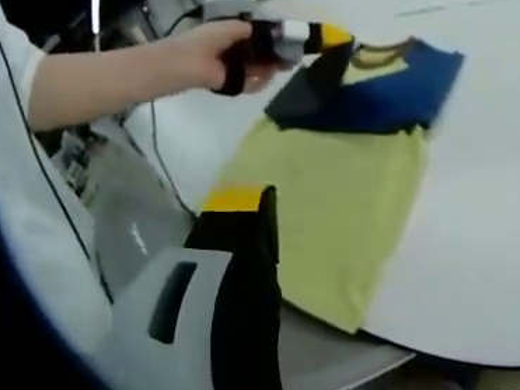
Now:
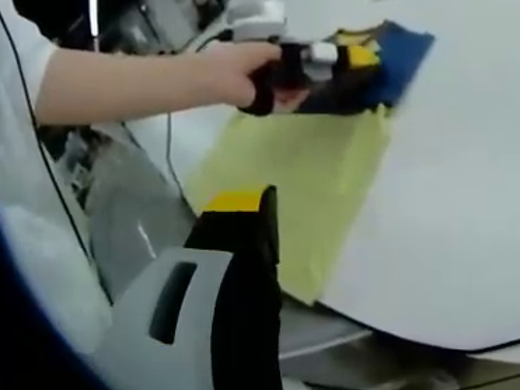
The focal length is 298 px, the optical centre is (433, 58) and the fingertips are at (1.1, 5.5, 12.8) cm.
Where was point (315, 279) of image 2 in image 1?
[357, 308]
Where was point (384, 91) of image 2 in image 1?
[418, 111]
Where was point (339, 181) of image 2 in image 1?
[377, 204]
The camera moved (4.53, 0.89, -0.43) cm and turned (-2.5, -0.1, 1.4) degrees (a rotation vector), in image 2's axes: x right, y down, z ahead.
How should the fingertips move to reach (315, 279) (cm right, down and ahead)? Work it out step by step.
Same point in image 1: (357, 308)
Lens distortion: too large to triangulate
Depth by eye ≈ 19.6 cm
Right of the camera ≈ -10.5 cm
Down from the camera ≈ 19.8 cm
From the fingertips = (right, down, depth) − fingertips = (-10.5, 19.8, 19.6) − (1.1, 5.5, 12.8) = (-11.6, 14.3, 6.8) cm
Between the fingers? no
